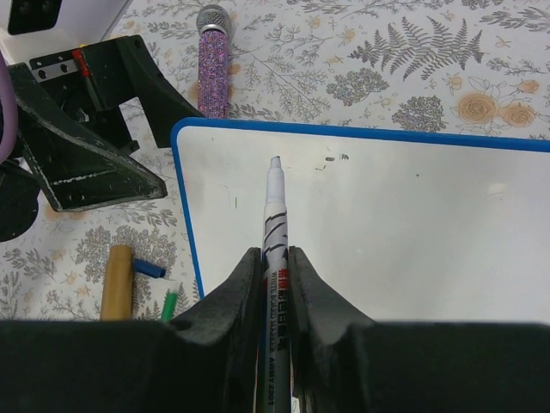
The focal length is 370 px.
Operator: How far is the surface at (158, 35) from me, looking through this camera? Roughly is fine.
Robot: 61cm
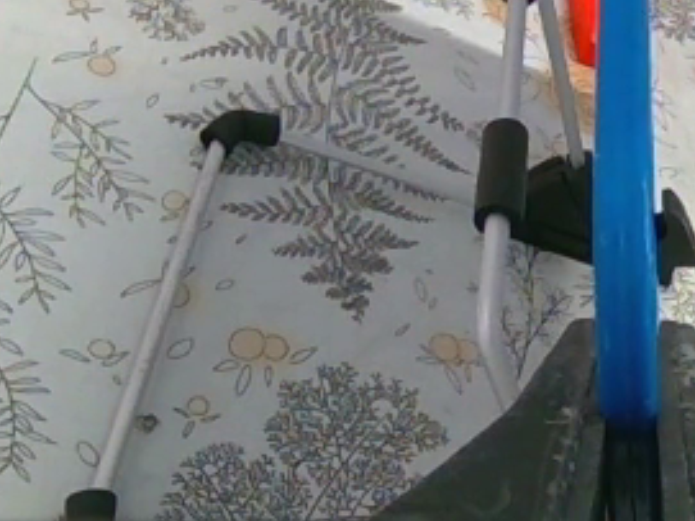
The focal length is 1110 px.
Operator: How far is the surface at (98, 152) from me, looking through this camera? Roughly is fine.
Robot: 35cm
